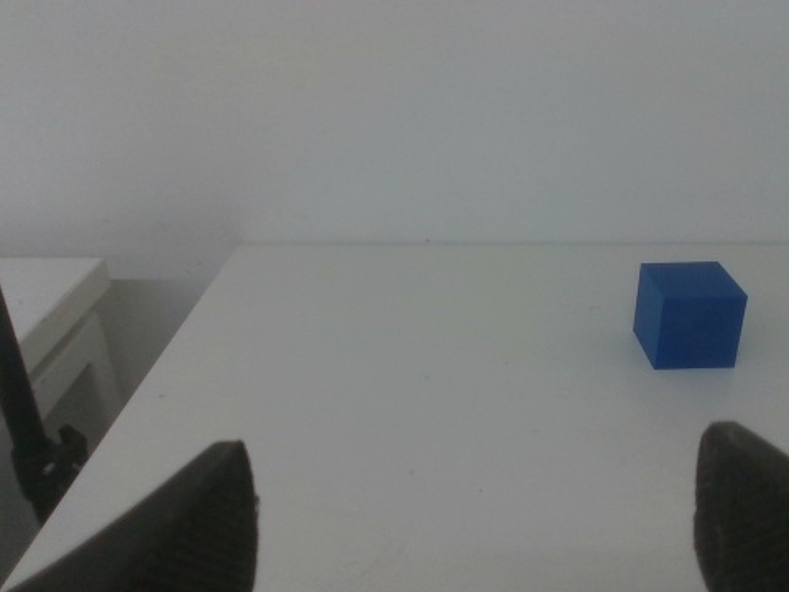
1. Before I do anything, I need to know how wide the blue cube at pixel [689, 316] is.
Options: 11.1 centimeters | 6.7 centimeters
6.7 centimeters
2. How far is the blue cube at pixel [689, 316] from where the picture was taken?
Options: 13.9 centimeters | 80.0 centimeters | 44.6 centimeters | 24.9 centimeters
44.6 centimeters
